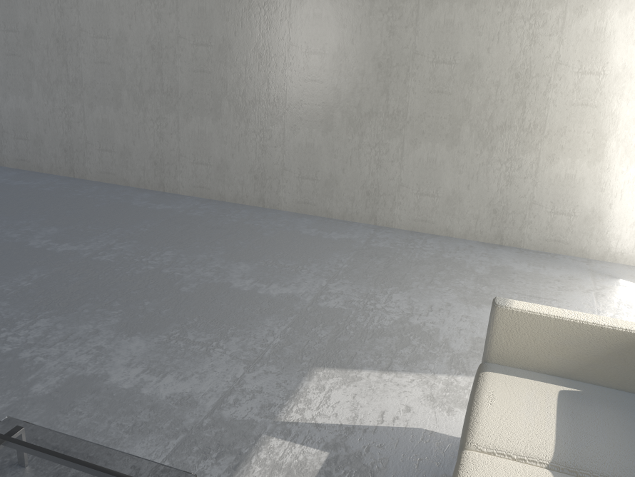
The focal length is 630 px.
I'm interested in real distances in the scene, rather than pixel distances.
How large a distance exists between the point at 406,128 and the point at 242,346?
251 cm

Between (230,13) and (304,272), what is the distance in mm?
2354

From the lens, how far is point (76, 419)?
2.44 m

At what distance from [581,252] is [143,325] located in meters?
3.24

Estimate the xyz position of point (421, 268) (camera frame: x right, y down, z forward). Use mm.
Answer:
(702, 206, 4297)

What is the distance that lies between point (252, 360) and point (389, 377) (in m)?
0.64

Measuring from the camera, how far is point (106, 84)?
5.68 meters

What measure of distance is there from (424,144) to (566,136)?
101cm

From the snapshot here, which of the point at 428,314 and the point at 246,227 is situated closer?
the point at 428,314

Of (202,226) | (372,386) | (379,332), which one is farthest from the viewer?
(202,226)

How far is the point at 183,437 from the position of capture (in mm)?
2378

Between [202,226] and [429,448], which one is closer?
[429,448]

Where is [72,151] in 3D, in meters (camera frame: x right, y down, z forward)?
(-2.34, -0.83, 6.01)

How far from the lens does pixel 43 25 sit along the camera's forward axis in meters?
5.72

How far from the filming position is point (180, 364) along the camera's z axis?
9.47ft

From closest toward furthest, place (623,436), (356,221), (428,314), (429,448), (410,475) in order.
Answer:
(623,436) → (410,475) → (429,448) → (428,314) → (356,221)

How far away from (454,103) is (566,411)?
10.3 feet

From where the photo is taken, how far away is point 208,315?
3.39 meters

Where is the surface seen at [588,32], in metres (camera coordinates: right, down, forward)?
(1.83, -1.38, 4.33)

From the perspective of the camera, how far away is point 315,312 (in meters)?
3.52

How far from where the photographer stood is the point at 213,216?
5147mm

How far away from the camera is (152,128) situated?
5649 mm

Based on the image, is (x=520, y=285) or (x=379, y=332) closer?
(x=379, y=332)
